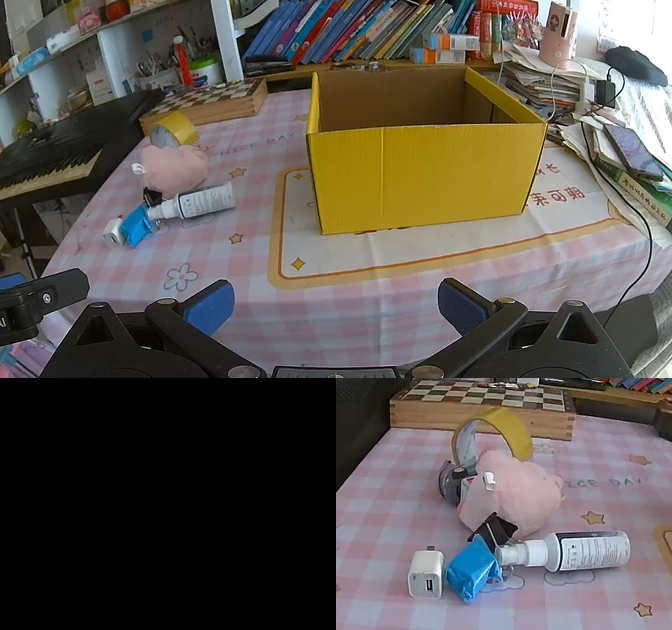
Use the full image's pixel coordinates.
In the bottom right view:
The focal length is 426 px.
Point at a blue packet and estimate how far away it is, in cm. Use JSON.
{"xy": [469, 571], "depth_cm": 32.6}
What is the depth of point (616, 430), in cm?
71.8
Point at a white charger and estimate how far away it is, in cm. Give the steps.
Position in the image: (425, 574)
Edge pixels: (424, 597), (427, 549)
Apparent size = √((427 − 424)² + (597 − 549)²) = 48 px
True size ≈ 3.9 cm
Depth = focal length × true size / apparent size = 426 × 3.9 / 48 = 34.6 cm
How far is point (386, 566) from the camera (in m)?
0.35
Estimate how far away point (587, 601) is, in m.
0.35
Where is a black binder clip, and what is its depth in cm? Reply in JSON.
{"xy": [493, 531], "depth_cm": 35.8}
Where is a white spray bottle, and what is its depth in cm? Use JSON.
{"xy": [576, 551], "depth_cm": 36.0}
